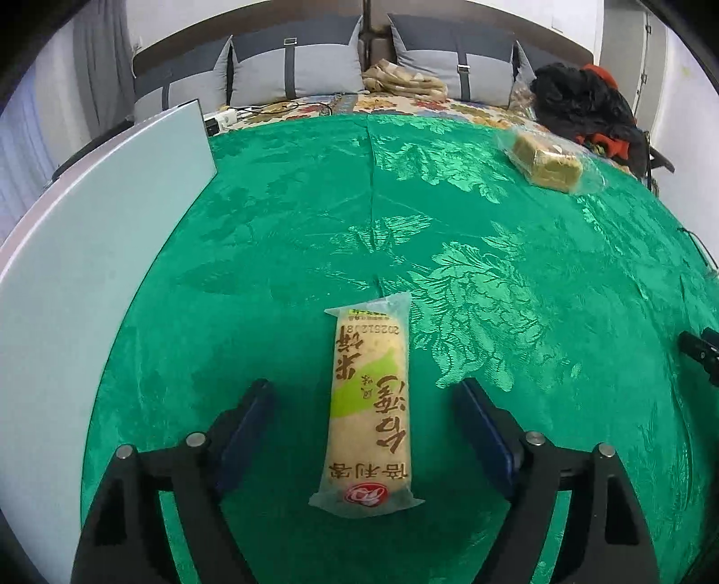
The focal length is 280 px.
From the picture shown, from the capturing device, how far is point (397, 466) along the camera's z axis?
0.09 m

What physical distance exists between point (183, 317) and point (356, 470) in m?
0.13

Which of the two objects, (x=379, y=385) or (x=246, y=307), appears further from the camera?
(x=246, y=307)

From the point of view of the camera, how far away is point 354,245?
0.18 metres

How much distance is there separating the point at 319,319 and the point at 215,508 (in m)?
0.11

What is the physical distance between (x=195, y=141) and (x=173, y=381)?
238 millimetres

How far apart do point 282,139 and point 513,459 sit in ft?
1.32

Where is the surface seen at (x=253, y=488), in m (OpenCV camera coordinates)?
(-0.046, 0.076, 0.092)

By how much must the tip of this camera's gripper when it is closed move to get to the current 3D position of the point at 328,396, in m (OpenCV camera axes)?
(-0.015, 0.005, -0.012)

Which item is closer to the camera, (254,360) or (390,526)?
(390,526)

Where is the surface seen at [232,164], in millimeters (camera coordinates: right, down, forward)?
(-161, -176, 279)

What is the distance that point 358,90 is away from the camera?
0.84m

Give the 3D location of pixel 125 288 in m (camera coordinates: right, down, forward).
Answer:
(-0.172, -0.015, 0.144)

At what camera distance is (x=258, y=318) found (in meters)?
0.14

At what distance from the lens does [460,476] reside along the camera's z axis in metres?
0.10

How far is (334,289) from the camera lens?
0.15 meters

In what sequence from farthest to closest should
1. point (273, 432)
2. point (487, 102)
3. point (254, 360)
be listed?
1. point (487, 102)
2. point (254, 360)
3. point (273, 432)

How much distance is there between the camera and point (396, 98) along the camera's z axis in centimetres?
78.2

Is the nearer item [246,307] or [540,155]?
[246,307]

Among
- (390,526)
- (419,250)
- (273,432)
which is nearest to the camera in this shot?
(390,526)

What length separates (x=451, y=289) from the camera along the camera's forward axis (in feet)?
0.51

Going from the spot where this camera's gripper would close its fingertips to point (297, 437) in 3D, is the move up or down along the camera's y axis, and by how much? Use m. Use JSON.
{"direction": "down", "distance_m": 0.020}

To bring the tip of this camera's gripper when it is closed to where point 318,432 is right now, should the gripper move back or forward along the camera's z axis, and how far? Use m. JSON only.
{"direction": "back", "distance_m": 0.022}

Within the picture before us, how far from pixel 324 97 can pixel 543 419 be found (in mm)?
1106

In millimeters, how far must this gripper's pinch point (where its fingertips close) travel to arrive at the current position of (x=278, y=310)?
59

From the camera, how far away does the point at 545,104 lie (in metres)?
0.70

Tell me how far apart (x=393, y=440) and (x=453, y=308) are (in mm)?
82
